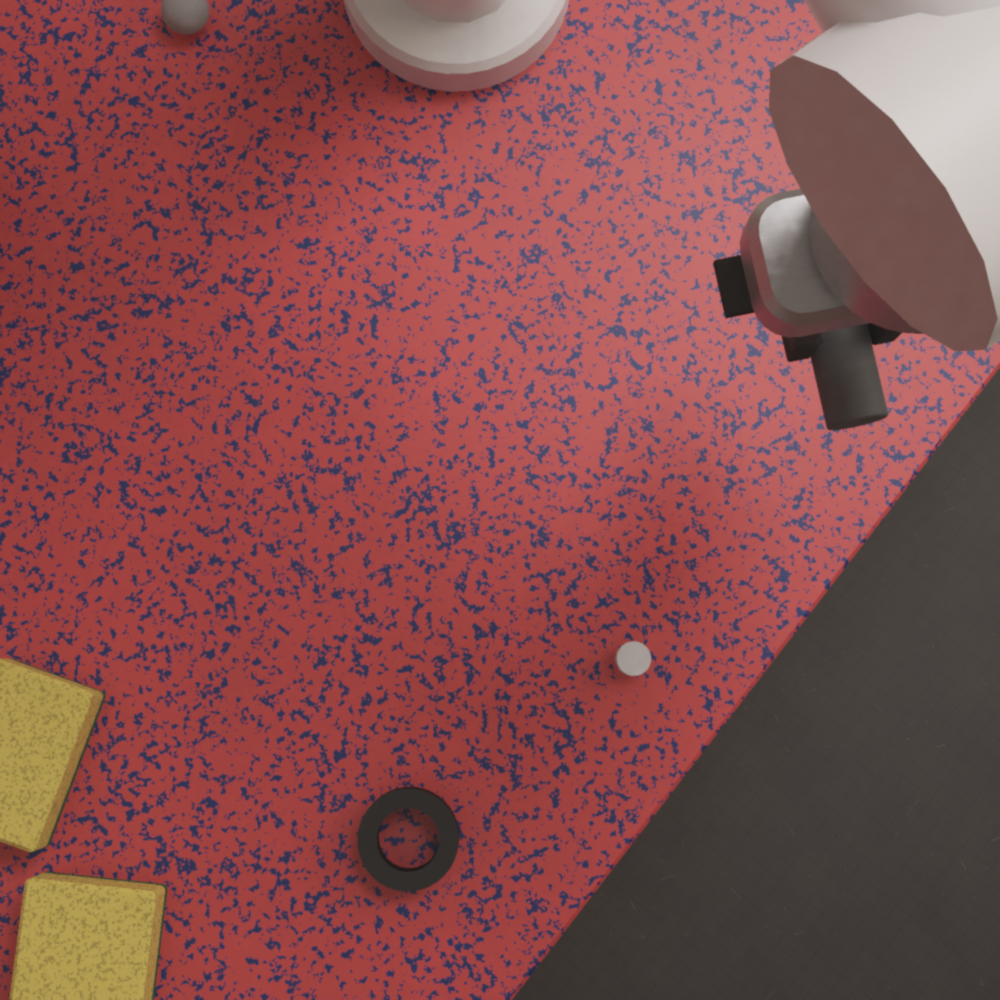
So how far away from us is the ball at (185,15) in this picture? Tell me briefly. Around 91.5 centimetres.
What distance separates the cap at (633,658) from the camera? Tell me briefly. I'd say 88.9 centimetres.
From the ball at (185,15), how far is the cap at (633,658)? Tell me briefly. Around 41.8 centimetres, point to point.
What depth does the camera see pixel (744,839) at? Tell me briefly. Roughly 157.7 centimetres.
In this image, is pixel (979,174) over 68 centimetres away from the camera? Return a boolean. False
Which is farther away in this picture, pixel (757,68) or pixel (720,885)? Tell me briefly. Pixel (720,885) is deeper.
